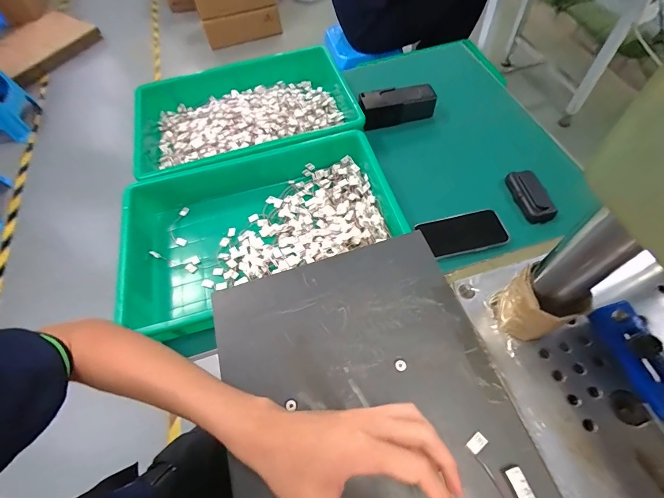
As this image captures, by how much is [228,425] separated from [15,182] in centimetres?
220.1

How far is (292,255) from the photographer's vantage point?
0.580 meters

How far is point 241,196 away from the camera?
667 mm

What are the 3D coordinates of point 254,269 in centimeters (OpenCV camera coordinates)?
(-13.1, 3.4, 57.7)

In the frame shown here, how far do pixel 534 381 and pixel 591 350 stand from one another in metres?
0.081

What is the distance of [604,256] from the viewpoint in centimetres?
26.8

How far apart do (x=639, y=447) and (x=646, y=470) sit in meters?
0.019

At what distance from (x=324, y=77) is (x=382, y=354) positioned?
0.691 metres

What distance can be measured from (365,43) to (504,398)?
1.407m

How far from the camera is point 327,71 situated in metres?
0.817

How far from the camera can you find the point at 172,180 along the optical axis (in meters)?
0.607

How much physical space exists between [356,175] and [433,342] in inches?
13.92

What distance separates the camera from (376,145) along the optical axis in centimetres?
75.6

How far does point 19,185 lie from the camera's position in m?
1.795

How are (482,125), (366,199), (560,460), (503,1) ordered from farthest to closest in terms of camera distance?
(503,1), (482,125), (366,199), (560,460)

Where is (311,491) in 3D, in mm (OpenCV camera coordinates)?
(-14, 170, 241)

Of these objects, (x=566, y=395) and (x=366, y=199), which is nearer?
(x=566, y=395)

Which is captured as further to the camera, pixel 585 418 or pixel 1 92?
pixel 1 92

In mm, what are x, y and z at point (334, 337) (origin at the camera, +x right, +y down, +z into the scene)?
(3, 108, 418)

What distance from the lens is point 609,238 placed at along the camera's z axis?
25.4cm

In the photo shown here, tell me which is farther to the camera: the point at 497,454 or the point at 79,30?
the point at 79,30

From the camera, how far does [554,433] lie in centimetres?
34.7

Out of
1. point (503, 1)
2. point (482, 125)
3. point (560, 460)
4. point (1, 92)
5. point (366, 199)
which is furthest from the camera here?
point (1, 92)
